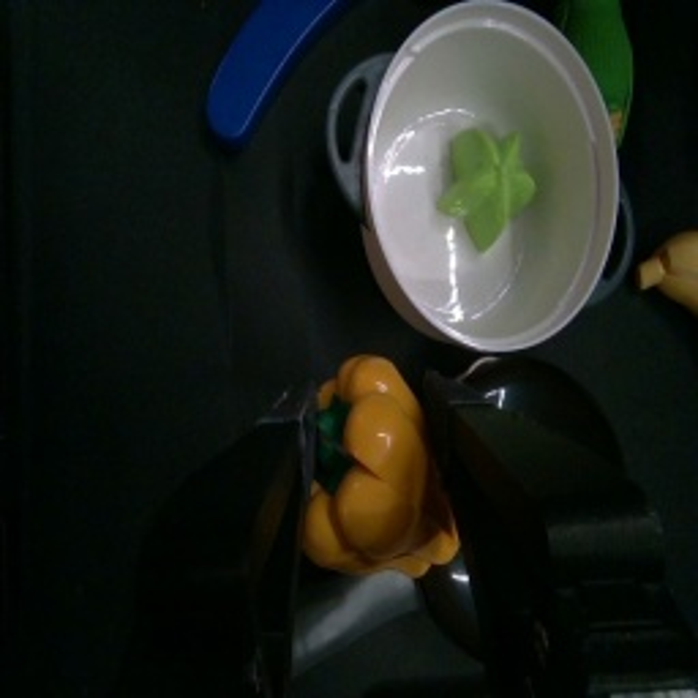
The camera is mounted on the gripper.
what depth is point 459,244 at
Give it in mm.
Close to 241 millimeters.
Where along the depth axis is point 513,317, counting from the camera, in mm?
I'd estimate 212 millimeters.
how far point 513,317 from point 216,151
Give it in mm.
Close to 177 millimeters.
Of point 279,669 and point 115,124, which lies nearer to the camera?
Point 279,669 is nearer.
